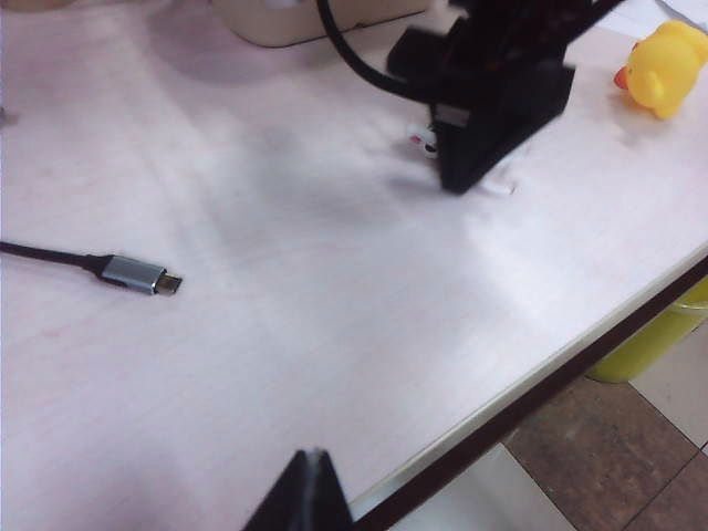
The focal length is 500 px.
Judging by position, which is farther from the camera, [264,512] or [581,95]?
[581,95]

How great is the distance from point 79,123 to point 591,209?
256 millimetres

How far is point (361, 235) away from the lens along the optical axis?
218mm

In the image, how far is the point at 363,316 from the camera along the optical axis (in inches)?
7.57

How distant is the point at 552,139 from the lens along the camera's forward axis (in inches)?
10.54

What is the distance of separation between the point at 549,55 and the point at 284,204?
4.89 inches

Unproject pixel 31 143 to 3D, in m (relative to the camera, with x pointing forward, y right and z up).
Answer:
(0.245, -0.161, 0.060)

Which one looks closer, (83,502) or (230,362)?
(83,502)

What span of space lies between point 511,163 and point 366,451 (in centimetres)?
16.3

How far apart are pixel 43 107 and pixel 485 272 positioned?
24.0 centimetres

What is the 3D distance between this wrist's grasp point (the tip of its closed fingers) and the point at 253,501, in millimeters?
68

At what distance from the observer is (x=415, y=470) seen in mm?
164

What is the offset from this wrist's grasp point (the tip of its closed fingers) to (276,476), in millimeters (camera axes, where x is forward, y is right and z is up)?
(60, -18, -26)

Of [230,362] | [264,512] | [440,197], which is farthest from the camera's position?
[440,197]

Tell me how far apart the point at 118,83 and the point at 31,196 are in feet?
0.301

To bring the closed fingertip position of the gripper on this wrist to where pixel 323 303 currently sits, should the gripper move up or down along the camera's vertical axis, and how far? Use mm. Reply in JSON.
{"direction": "up", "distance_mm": 24}

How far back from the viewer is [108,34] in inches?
12.26

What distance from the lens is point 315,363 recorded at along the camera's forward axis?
0.587ft

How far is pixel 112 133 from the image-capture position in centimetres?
25.3

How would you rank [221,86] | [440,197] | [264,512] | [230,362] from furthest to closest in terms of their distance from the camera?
[221,86], [440,197], [230,362], [264,512]

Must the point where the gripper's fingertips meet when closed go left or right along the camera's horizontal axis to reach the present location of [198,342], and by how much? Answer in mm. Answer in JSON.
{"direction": "left", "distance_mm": 50}

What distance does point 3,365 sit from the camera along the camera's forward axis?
0.172 m

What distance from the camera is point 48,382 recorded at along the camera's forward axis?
0.170 m

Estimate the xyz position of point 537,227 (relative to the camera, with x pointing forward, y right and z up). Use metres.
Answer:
(0.227, 0.078, 0.018)

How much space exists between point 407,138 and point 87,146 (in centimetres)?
15.8

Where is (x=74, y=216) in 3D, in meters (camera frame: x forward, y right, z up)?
(0.217, -0.124, 0.022)
